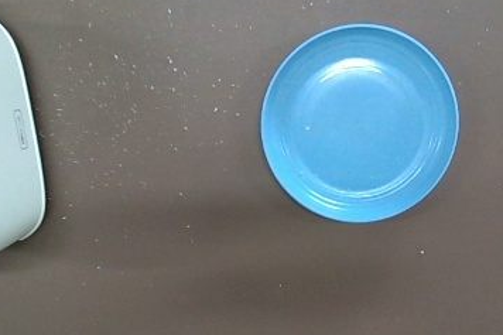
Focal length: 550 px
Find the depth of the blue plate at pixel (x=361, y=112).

56.3 centimetres

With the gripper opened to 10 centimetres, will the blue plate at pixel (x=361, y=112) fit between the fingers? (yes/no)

No

